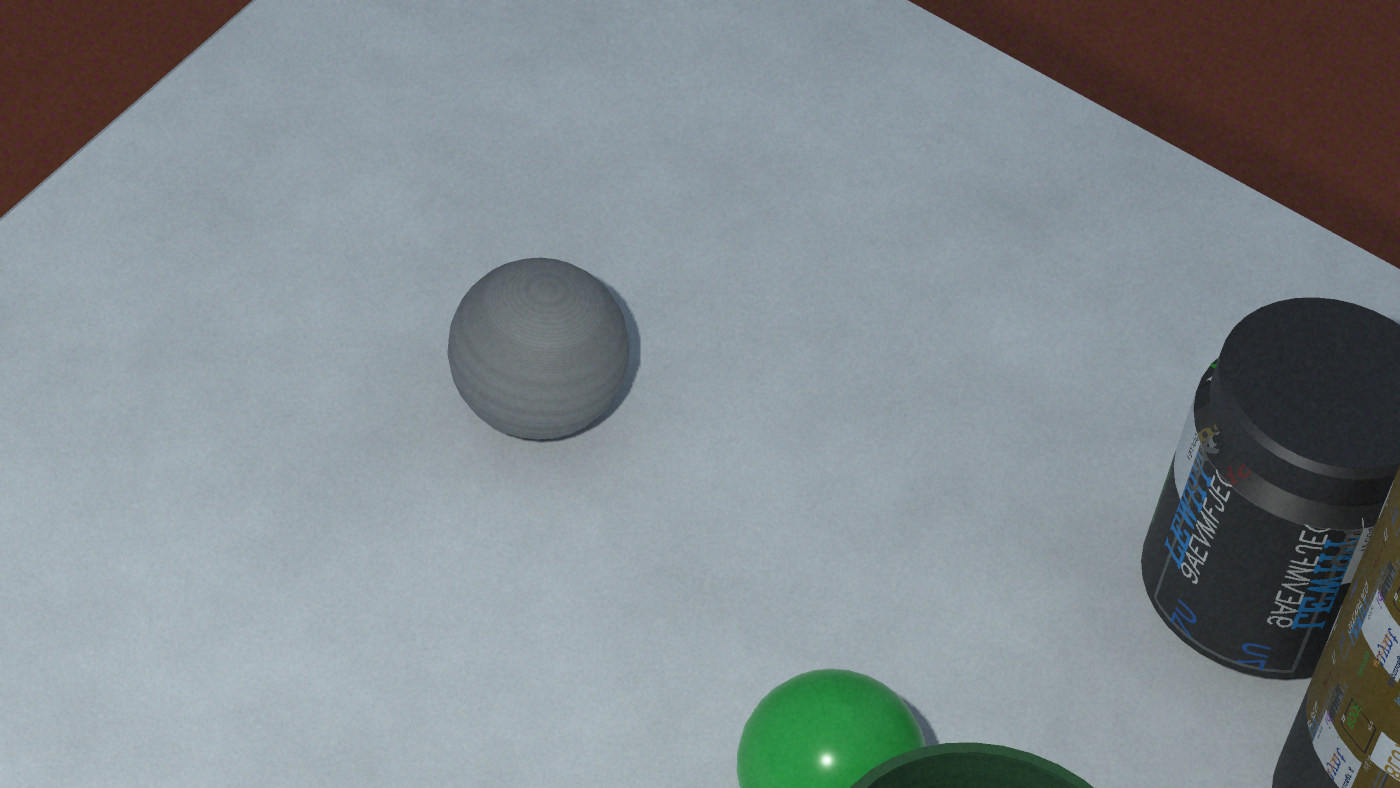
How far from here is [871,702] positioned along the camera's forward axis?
40.52 inches

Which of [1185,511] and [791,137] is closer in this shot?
[1185,511]

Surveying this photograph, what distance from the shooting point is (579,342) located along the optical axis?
110.2 centimetres

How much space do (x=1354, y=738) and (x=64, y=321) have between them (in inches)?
15.39

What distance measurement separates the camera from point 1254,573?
107.6 centimetres

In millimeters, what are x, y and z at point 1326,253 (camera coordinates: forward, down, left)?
(1227, -44, -196)

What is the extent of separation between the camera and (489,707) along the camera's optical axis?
1.07 m

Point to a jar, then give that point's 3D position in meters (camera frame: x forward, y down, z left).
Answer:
[1277, 485], at (1.053, 0.025, -0.155)

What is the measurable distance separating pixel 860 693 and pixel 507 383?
145 millimetres

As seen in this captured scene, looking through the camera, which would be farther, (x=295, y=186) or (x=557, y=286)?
(x=295, y=186)

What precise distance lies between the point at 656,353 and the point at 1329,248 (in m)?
0.22

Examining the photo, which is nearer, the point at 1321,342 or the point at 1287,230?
the point at 1321,342

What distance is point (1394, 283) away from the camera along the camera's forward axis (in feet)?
4.01

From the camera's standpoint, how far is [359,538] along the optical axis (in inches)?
43.53

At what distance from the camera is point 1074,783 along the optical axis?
0.99 m

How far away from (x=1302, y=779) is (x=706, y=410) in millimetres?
210

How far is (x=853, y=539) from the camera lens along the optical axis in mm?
1128

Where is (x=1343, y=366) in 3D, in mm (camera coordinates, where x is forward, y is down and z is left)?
(1068, -7, -175)
